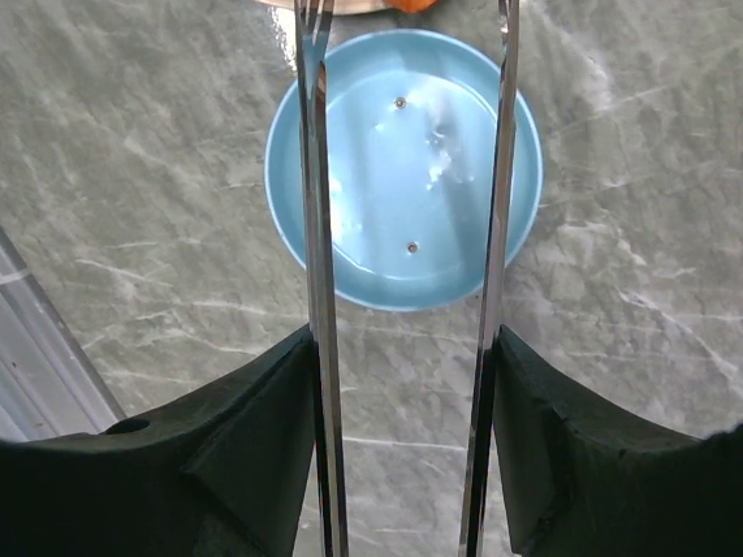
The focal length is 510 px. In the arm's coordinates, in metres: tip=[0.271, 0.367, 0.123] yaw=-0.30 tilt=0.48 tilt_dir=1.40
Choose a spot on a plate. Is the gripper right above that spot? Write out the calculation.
Plate: pixel (411, 94)
Where the gripper would land: (427, 234)
Gap right in the picture ≈ -0.007 m
Gap up in the picture ≈ 0.060 m
Picture right, in the arm's axes = (cos(yaw), sin(yaw)) = (cos(-0.30), sin(-0.30)) = (0.955, -0.296)
Picture up, in the arm's axes = (-sin(yaw), cos(yaw)) = (0.296, 0.955)
Move = gap right × picture right + gap up × picture up = -0.007 × (0.955, -0.296) + 0.060 × (0.296, 0.955) = (0.011, 0.059) m
Goal = tip + move = (0.271, 0.367) + (0.011, 0.059) = (0.282, 0.426) m
Distance to move = √(0.011² + 0.059²) = 0.060 m
Lined up (within 0.02 m)? 0.060 ≥ 0.02, so no
